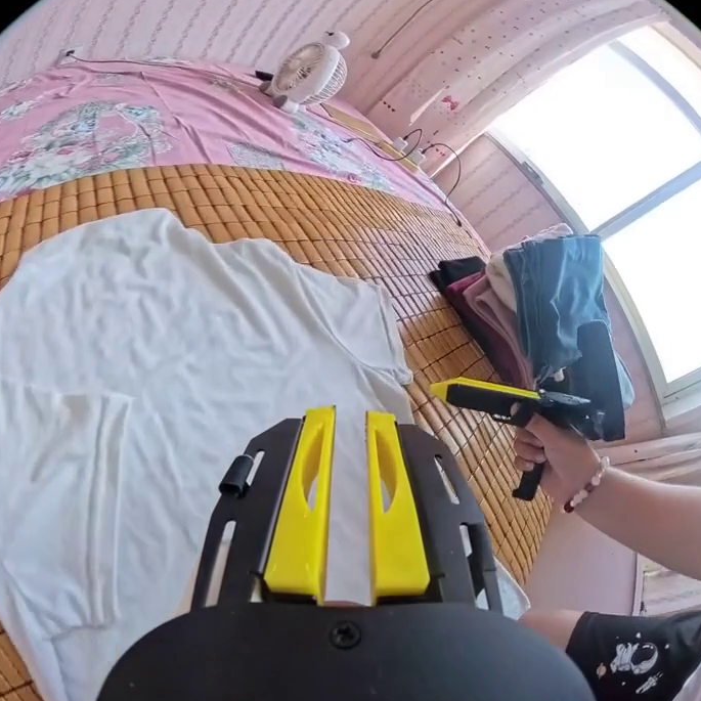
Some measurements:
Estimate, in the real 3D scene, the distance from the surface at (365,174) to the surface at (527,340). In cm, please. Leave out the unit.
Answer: 54.3
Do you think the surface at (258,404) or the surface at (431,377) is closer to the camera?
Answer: surface at (258,404)
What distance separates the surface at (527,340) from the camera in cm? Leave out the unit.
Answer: 42.7
